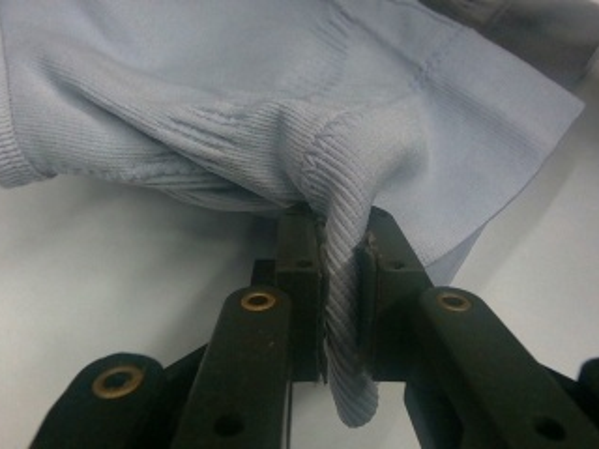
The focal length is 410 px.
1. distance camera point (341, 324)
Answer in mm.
91 millimeters
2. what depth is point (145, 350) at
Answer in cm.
14.4 centimeters
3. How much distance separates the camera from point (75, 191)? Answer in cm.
17.1 centimeters
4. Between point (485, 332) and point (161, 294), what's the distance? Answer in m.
0.122 meters
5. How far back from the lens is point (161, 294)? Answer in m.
0.154 meters
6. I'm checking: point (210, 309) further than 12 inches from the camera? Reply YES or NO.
NO
